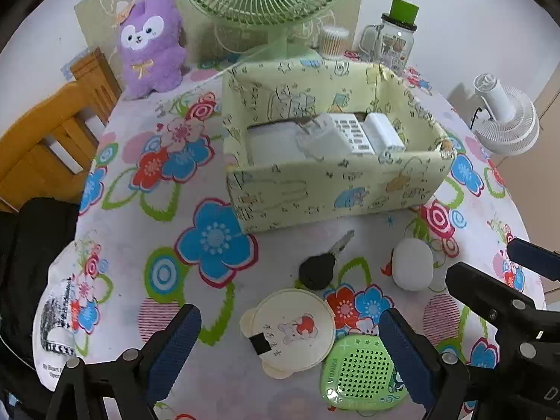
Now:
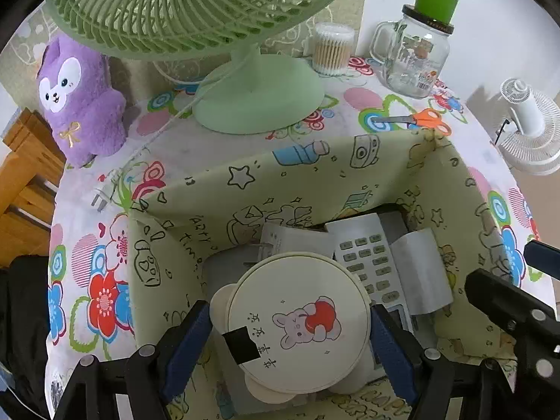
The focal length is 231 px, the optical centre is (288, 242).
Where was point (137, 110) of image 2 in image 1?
[189, 68]
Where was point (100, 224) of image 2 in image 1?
[159, 124]
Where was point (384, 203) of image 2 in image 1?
[358, 110]
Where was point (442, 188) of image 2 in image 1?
[388, 92]
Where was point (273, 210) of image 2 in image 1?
[296, 94]
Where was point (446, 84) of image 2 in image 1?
[419, 73]
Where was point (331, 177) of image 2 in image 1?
[325, 78]
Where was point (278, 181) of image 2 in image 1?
[300, 74]
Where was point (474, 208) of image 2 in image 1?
[403, 92]
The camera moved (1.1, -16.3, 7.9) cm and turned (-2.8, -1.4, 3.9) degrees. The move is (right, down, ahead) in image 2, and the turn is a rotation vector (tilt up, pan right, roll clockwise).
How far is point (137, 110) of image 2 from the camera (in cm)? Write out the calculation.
Match in image 1: (189, 68)
Lens distortion: too large to triangulate
Depth ≈ 26.6 cm
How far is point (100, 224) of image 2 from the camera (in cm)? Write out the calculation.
Match in image 1: (159, 124)
Lens distortion: too large to triangulate
Depth ≈ 20.5 cm
